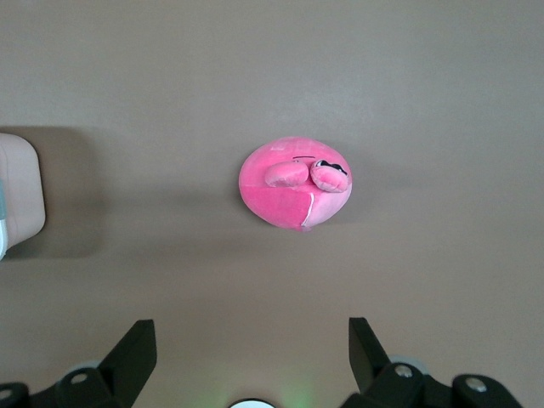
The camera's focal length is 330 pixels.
Between point (150, 141) and point (478, 385), the one closer to the camera is point (478, 385).
Relative to the camera, point (39, 279) sits at a depth of 668 millimeters.
The segment joining point (329, 72) and point (201, 27) has a length of 242 millimeters.
The camera depth at point (454, 395) is 98 millimeters.
Relative to the camera, point (329, 72) sits at a depth of 593 millimeters.
